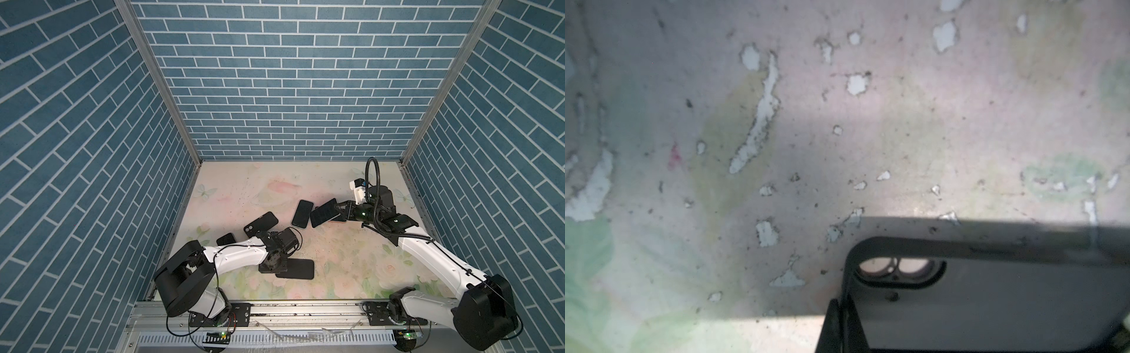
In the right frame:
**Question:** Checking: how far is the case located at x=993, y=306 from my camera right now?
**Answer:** It's roughly 4.0 inches from the lens.

